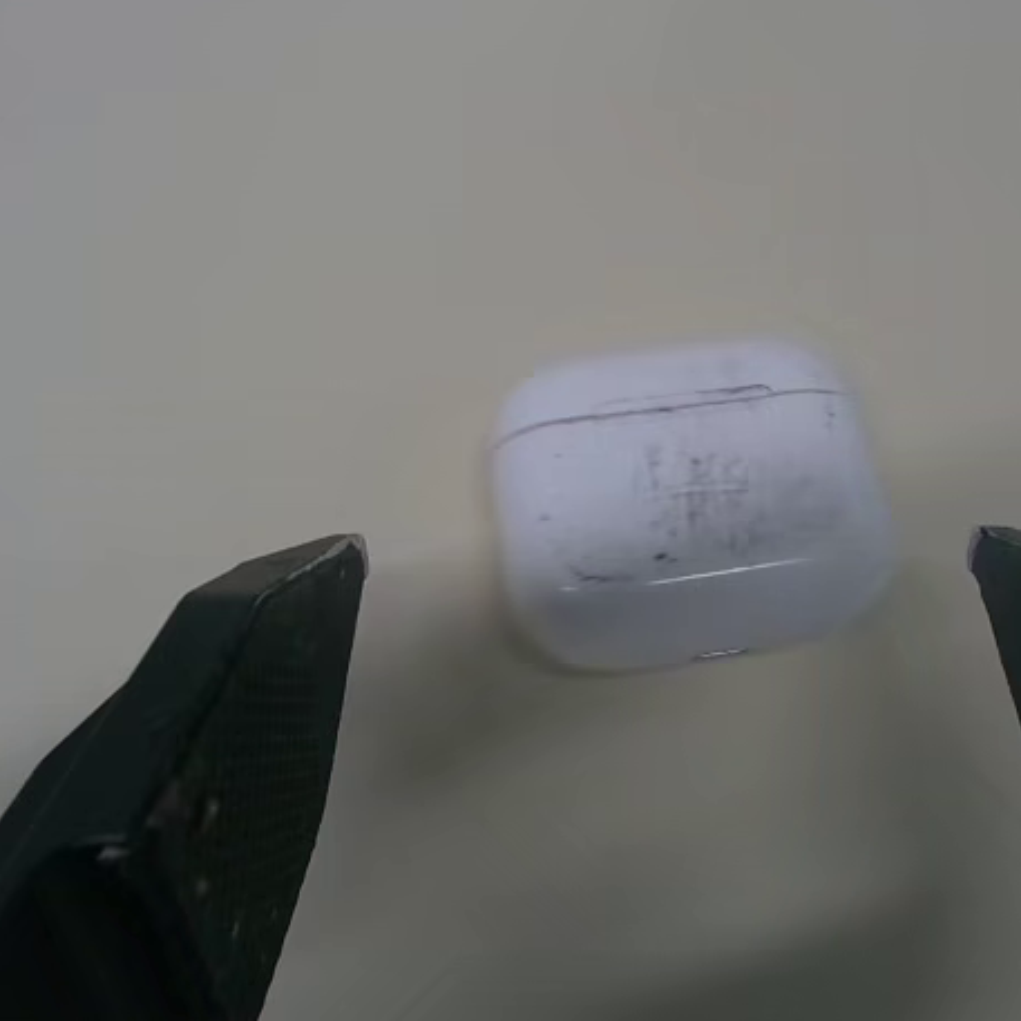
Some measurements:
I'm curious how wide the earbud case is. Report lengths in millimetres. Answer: 46 millimetres
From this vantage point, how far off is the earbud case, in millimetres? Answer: 100 millimetres
